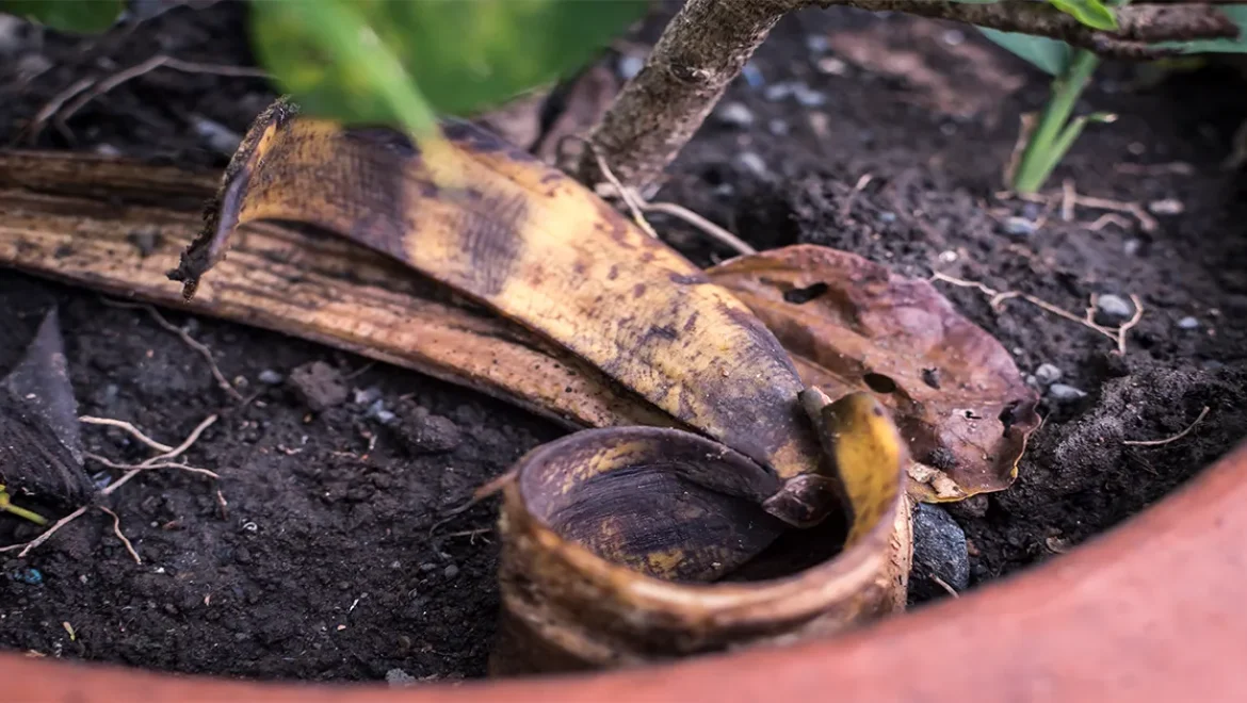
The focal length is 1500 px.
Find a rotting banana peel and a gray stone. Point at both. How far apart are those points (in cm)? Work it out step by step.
Rotting banana peel: at (540, 276), depth ≈ 29.7 cm
Gray stone: at (938, 555), depth ≈ 27.6 cm
Offset in the image plane ≈ 9.1 cm
Depth offset = 29.7 − 27.6 = 2.1 cm
Total distance = √(offset in the image plane² + depth offset²) = √(9.1² + 2.1²) = 9.3 cm
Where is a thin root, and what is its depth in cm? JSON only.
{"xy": [115, 81], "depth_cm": 37.0}
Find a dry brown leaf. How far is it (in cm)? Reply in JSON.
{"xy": [896, 360], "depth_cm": 30.4}
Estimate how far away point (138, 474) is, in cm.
29.9
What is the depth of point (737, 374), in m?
0.277
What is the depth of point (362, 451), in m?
0.307
